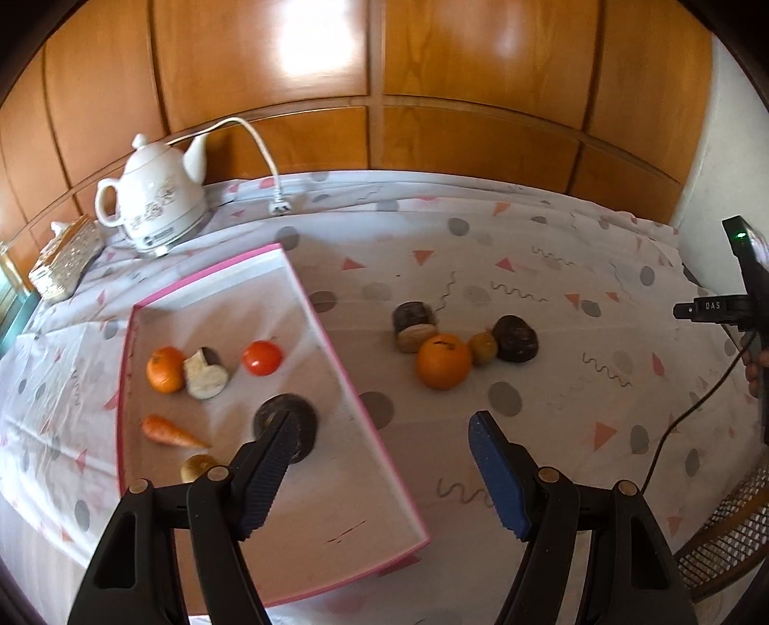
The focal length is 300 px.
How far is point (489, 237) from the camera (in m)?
0.366
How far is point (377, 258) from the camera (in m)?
0.326
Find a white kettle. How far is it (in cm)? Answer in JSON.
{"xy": [153, 212], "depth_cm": 30.6}
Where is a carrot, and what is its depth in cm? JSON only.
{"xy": [171, 431], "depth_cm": 17.0}
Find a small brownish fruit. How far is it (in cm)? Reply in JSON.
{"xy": [483, 348], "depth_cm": 22.5}
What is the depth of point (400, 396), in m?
0.216
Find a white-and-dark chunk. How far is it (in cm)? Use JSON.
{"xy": [206, 374], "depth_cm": 19.0}
